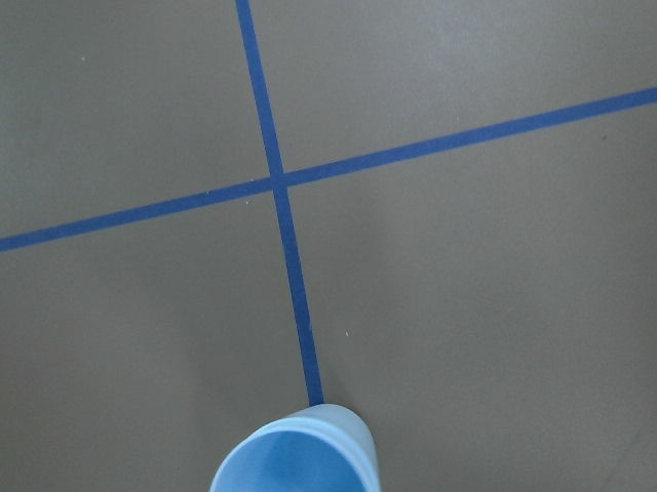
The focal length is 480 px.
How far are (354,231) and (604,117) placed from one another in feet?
0.592

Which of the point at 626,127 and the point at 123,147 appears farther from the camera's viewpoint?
the point at 123,147

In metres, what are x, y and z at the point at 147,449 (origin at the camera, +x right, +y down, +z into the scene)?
(-0.121, 0.138, 0.320)

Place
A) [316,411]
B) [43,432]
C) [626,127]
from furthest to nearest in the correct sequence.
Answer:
1. [43,432]
2. [626,127]
3. [316,411]

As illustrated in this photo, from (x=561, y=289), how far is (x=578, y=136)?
0.102 metres

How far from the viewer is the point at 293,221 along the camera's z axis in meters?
0.329

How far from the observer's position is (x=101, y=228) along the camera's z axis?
346 mm

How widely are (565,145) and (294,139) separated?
18.2cm

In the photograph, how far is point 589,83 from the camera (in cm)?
31.7

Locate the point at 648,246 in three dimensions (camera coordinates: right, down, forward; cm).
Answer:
(20.2, 0.1, 29.8)

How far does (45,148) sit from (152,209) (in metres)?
0.102

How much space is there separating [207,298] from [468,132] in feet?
0.694

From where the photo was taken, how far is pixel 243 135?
1.124 feet

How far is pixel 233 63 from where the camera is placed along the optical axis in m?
0.351

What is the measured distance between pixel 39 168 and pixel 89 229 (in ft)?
0.215

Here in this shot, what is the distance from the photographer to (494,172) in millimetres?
317

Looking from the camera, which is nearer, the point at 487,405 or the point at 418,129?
the point at 487,405

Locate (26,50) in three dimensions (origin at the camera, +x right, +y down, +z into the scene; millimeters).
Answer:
(-239, -155, 377)

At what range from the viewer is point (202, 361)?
1.062 ft

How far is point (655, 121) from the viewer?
308 millimetres

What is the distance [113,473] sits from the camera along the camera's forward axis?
0.320 m

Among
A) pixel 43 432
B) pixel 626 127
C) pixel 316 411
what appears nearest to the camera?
pixel 316 411

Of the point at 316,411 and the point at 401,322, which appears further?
the point at 401,322
